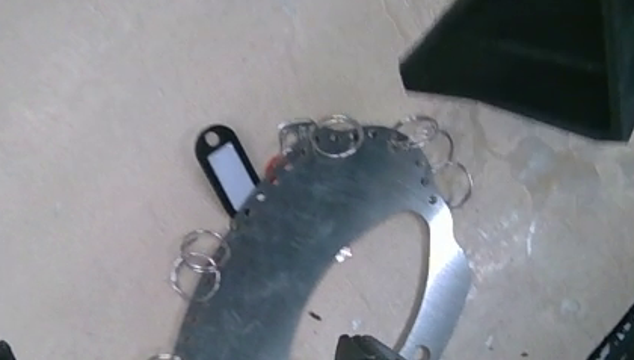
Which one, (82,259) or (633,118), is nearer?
(633,118)

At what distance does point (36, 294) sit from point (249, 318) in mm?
101

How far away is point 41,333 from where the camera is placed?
283mm

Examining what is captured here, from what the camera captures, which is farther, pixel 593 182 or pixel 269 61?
pixel 593 182

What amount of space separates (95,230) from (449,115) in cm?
18.4

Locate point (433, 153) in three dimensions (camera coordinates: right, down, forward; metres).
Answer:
(0.056, -0.012, 0.337)

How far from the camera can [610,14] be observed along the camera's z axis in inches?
7.11

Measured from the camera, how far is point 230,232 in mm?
308

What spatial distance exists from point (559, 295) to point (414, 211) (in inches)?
3.33

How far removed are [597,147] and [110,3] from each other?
25.5cm

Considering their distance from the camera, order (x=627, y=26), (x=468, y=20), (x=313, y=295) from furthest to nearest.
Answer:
(x=313, y=295) > (x=468, y=20) > (x=627, y=26)

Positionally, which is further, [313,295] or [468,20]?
[313,295]

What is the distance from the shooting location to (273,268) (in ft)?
1.015

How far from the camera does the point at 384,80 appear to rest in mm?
338

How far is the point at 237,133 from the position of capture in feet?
1.043

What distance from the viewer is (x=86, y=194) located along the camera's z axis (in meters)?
0.298

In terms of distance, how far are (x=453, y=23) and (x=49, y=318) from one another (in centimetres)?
21.2

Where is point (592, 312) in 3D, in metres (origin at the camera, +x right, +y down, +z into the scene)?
(0.136, 0.067, 0.342)

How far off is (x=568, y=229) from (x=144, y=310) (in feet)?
0.706

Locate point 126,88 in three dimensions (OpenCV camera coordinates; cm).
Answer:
(-9.3, -4.4, 31.0)

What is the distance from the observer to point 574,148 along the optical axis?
354 mm

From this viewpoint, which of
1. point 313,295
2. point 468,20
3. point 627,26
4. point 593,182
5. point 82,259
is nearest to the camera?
point 627,26

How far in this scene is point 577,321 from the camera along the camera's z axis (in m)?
0.339
